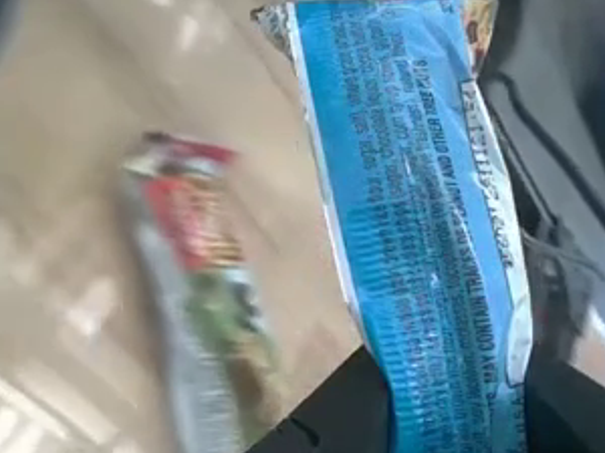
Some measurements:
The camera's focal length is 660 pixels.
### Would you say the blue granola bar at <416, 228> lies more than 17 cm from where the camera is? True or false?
false

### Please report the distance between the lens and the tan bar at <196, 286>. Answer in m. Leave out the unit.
0.229

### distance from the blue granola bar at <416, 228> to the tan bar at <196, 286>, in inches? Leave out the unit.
6.0

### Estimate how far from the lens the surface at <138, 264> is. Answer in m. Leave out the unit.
0.217

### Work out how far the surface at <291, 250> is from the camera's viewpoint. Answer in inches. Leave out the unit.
10.5

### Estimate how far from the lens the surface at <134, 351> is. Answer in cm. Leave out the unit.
20.9

